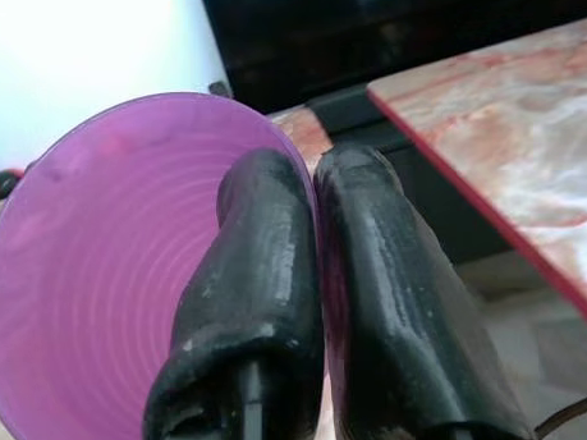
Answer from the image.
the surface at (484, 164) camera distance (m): 0.478
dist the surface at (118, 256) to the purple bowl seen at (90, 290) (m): 0.010
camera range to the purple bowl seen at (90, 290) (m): 0.114
